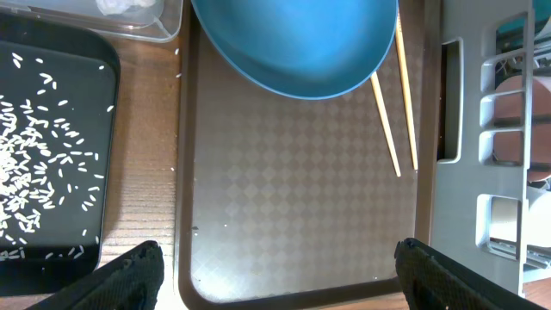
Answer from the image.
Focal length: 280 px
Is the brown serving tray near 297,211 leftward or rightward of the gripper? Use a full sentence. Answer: The brown serving tray near 297,211 lies to the gripper's right.
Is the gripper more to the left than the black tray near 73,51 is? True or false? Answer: False
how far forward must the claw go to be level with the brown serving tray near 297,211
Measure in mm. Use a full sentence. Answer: Looking down the gripper's axis, the fingertips are behind the brown serving tray near 297,211 by 169 millimeters.
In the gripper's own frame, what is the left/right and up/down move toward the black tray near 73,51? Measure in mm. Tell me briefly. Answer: You'd move 163 millimeters left and 50 millimeters up.
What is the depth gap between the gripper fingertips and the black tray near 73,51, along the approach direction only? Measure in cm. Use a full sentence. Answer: The along-axis distance from the fingertips to the black tray near 73,51 works out to 16.4 centimeters.
